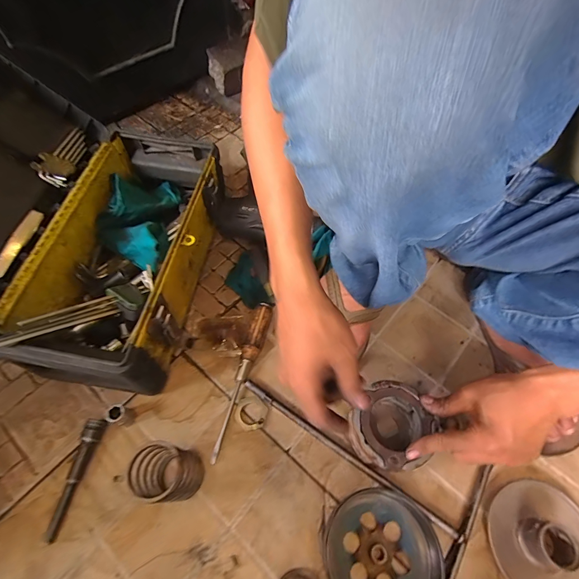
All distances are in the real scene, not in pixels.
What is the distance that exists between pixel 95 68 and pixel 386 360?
0.727 m

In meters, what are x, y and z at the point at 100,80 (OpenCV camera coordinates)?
(-0.360, -0.400, 0.643)

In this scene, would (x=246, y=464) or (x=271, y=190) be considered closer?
(x=271, y=190)

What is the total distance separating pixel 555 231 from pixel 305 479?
36.7 centimetres

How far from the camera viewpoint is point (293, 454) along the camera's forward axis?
417mm

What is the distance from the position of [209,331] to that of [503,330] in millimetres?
387

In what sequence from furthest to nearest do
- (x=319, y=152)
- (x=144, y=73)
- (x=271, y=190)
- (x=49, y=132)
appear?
(x=144, y=73) > (x=49, y=132) > (x=271, y=190) > (x=319, y=152)

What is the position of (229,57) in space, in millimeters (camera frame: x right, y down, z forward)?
(-130, -503, 730)

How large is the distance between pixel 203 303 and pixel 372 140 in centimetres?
42.4

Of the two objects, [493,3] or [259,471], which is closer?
[493,3]

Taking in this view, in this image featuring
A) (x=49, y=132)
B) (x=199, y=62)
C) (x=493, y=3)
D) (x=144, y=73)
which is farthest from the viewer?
(x=199, y=62)

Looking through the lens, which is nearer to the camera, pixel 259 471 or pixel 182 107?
pixel 259 471

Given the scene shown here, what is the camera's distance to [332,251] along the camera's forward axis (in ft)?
1.540

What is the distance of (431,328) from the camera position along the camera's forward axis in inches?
20.10

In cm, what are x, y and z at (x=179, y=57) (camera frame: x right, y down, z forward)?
(-23.9, -50.5, 73.3)

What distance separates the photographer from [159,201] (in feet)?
1.803

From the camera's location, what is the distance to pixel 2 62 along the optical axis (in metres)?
0.440

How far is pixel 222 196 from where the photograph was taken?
52.6 centimetres

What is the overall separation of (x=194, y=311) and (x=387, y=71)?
17.51 inches

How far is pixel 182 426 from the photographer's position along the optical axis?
430mm

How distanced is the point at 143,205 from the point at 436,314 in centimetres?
48.2

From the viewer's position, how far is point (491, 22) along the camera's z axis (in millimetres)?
104

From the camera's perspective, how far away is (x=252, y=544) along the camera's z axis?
14.56 inches
